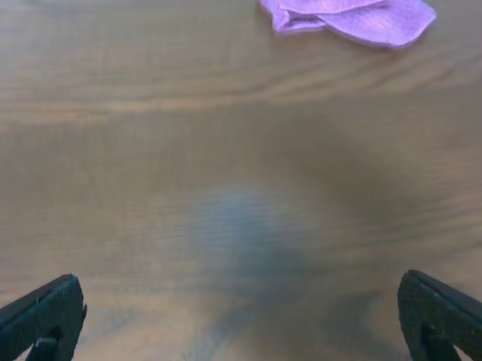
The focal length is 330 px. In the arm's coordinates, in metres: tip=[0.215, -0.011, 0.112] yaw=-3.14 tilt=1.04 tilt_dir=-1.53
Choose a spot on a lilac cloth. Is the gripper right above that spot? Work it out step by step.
Lilac cloth: at (383, 23)
Spot straight below the gripper: (246, 353)
Gap right in the image ~ 0.153 m
Gap up in the image ~ 0.317 m
Image right, in the arm's axes = (cos(yaw), sin(yaw)) = (cos(-3.14), sin(-3.14)) = (-1.000, -0.002)
Image up, in the arm's axes = (-sin(yaw), cos(yaw)) = (0.002, -1.000)
Move = gap right * image right + gap up * image up = 0.153 * (-1.000, -0.002) + 0.317 * (0.002, -1.000) = (-0.152, -0.317) m
Target = tip + move = (0.215, -0.011) + (-0.152, -0.317) = (0.063, -0.328) m
Length of the move = sqrt((-0.152)**2 + (-0.317)**2) = 0.352 m
Lined up (within 0.02 m)? 0.352 >= 0.02, so no
